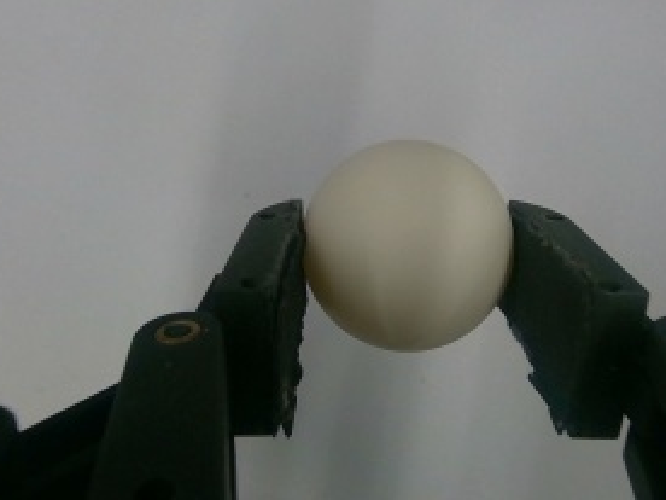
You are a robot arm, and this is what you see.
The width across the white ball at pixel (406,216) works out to 0.033 m.
